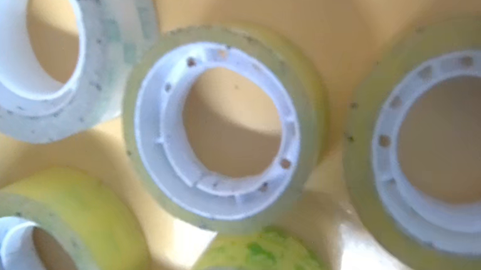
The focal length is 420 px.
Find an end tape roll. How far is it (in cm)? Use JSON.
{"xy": [210, 199], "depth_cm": 8.6}
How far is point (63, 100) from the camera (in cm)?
8.7
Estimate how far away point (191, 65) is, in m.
0.081
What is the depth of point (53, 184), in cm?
10.3
